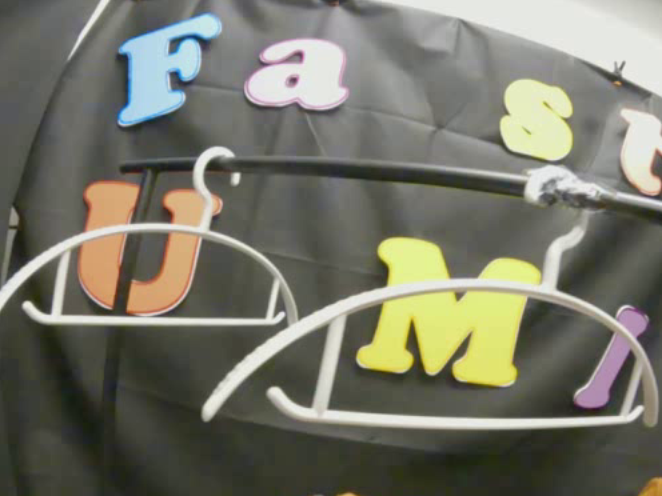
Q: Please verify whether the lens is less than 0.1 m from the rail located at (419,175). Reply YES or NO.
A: NO
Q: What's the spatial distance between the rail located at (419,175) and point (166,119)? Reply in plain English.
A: The distance separating the rail located at (419,175) and point (166,119) is roughly 0.773 m.
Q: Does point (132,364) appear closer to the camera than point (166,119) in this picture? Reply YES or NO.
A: YES
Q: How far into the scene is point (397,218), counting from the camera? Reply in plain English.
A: Point (397,218) appears at a camera distance of 0.799 m.
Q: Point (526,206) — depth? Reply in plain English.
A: Relative to the camera, point (526,206) sits at a depth of 0.778 m.
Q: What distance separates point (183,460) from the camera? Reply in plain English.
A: Relative to the camera, point (183,460) sits at a depth of 0.705 m.
